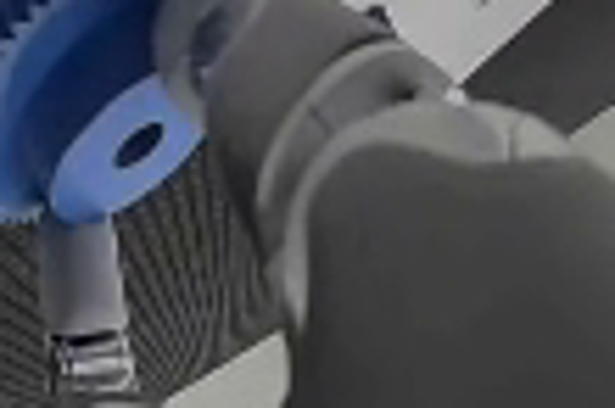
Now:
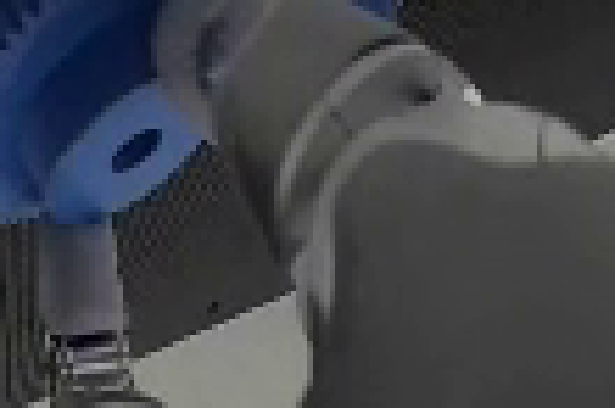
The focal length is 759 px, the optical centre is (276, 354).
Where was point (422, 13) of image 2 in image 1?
out of view
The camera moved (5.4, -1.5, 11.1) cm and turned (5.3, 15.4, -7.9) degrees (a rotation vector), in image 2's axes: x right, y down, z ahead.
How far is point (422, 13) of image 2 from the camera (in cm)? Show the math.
In image 1: out of view, so can't triangulate
Estimated depth: about 29.0 cm
